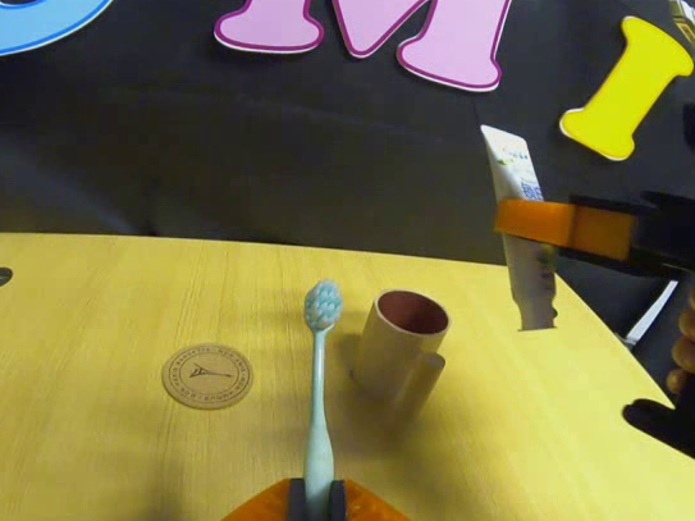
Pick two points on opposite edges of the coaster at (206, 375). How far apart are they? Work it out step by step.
Real size ≈ 9.2 cm
Opposite edges: (161, 376), (252, 376)
Size in pixels = 252 - 161 = 91 px
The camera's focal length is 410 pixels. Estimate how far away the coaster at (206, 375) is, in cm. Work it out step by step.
Distance = focal length · real size / size in pixels = 410 · 9.2 / 91 = 41.5 cm
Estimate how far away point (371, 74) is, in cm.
42.4
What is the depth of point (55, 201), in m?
0.495
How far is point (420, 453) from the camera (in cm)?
34.7
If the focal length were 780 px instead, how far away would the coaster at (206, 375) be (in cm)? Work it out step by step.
Distance = focal length · real size / size in pixels = 780 · 9.2 / 91 = 78.9 cm
